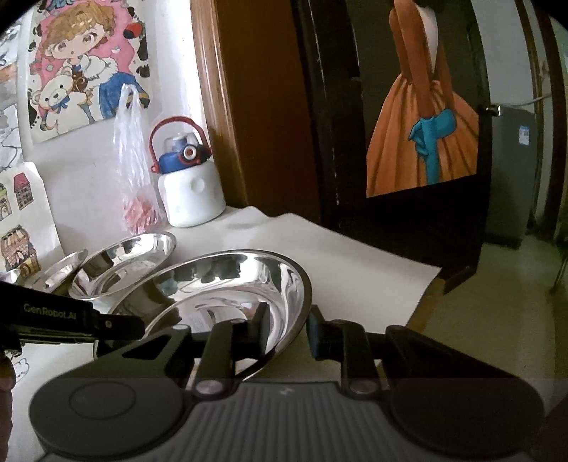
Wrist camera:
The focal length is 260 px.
Measured in 3D, the distance from the white bottle at column 191, row 192 to the shiny steel bowl at column 231, row 280 is 252 millimetres.
Of the pair the shiny steel bowl at column 231, row 280 and the dark door at column 408, row 231, the one farther out is the dark door.
The white bottle at column 191, row 192 sits 402 millimetres from the camera.
Measured in 3D, the distance from the spot at pixel column 392, row 165 to the dark door at column 408, row 231 is 240 millimetres.
The image puts the spot at pixel column 215, row 122 at a depth of 439 millimetres.
The spot at pixel column 443, row 310 is at a depth of 993 millimetres.
